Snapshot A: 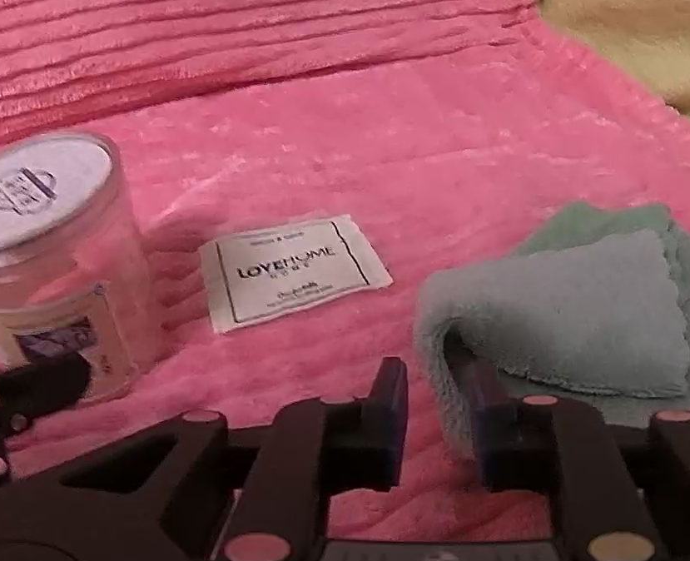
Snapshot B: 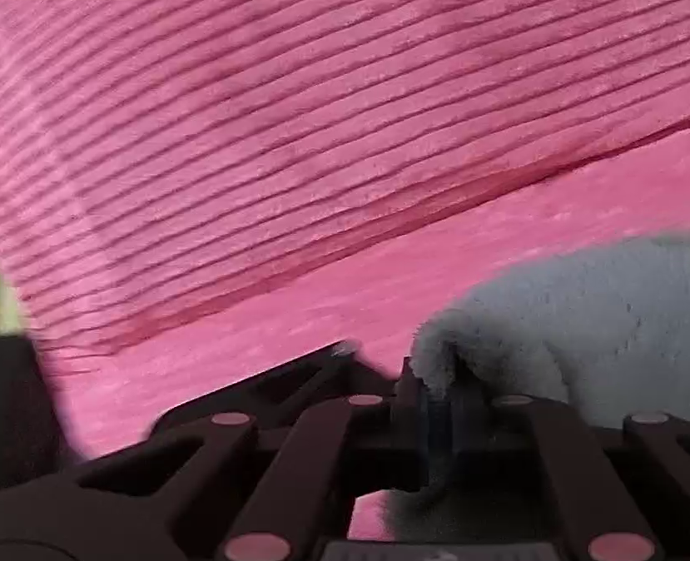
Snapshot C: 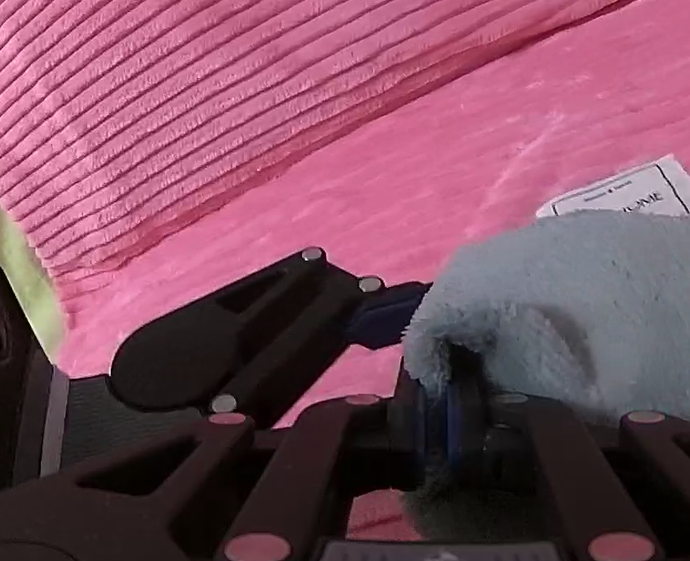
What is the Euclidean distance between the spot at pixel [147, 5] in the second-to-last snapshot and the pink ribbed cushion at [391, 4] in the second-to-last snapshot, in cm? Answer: Roughly 22.3 centimeters.
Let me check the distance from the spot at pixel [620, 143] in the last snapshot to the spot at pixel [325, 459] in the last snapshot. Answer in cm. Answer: Roughly 31.9 centimeters.
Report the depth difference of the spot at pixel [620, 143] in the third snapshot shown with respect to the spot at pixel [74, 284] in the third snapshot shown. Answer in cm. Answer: Roughly -35.8 centimeters.
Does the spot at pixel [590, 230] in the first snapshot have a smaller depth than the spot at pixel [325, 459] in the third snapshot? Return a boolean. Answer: False
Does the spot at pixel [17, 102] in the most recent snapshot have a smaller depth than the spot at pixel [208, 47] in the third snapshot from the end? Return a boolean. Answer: False
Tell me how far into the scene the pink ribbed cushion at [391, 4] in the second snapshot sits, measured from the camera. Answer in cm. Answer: Roughly 46.7 centimeters.
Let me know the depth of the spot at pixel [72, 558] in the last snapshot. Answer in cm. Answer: Roughly 5.6 centimeters.
